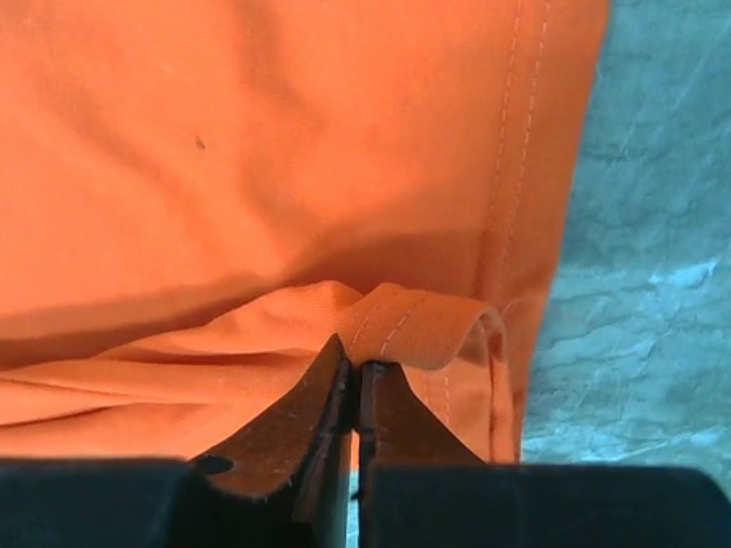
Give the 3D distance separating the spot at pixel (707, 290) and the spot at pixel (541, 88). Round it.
Close to 0.08m.

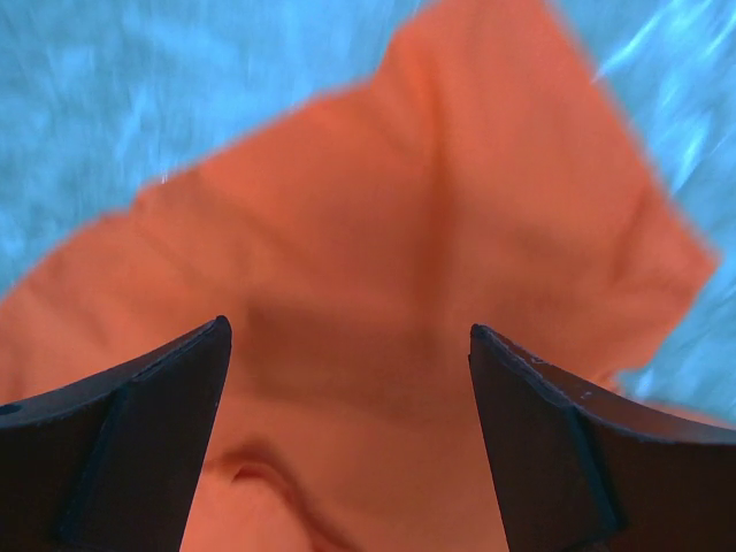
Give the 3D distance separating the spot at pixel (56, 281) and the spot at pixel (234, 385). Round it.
Close to 0.08m.

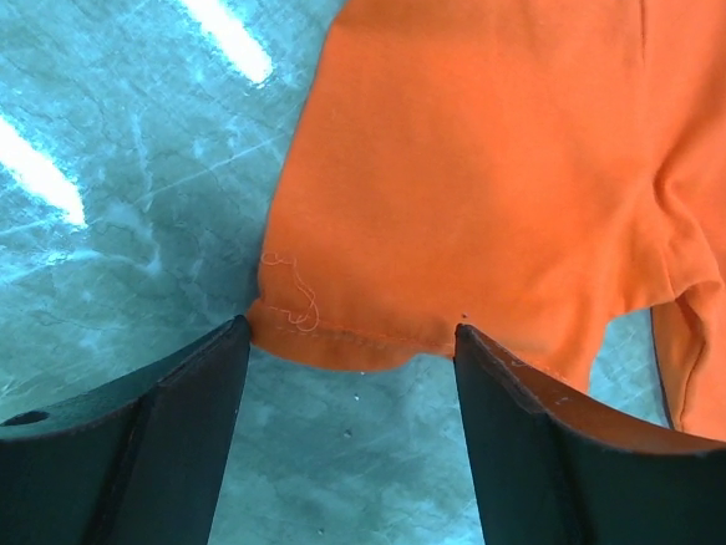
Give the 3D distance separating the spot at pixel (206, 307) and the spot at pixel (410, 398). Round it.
Close to 0.09m.

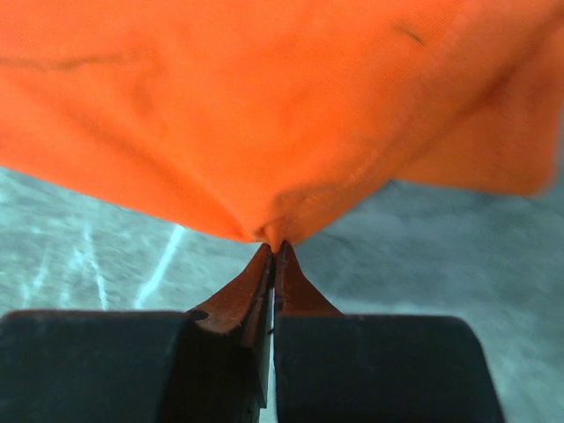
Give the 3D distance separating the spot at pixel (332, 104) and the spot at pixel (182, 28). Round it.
Close to 0.06m.

